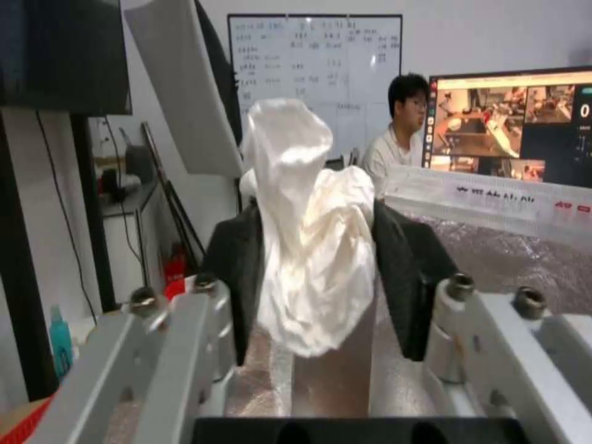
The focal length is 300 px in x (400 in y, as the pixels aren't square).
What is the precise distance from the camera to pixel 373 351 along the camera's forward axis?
294 mm

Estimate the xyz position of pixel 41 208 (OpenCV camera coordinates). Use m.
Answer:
(-0.766, -0.031, 0.892)

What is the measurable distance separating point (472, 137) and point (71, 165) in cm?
148.5

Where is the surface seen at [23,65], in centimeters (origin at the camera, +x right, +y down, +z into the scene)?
(-54.7, -23.7, 59.8)

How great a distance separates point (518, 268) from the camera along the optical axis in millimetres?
237

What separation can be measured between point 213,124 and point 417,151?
1.330 meters

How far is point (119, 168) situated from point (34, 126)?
1216 millimetres

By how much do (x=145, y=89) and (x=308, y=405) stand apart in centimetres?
259.1

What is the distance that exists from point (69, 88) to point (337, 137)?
223.8 cm

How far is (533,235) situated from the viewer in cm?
23.2

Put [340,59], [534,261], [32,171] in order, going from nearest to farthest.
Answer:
[534,261] → [32,171] → [340,59]

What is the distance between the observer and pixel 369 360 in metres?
0.296

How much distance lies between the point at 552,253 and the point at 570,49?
13.705ft

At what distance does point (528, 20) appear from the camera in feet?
9.744

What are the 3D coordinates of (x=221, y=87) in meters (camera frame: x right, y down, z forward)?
(-0.377, -0.511, 1.509)

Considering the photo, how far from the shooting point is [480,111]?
1129 millimetres

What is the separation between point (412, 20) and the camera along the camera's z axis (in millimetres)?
2755

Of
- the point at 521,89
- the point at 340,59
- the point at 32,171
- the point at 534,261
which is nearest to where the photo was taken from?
the point at 534,261

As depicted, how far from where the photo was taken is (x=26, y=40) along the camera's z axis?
0.610 meters

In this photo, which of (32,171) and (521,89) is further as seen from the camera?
(521,89)

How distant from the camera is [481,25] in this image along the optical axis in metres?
2.888

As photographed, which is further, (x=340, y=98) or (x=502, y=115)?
(x=340, y=98)
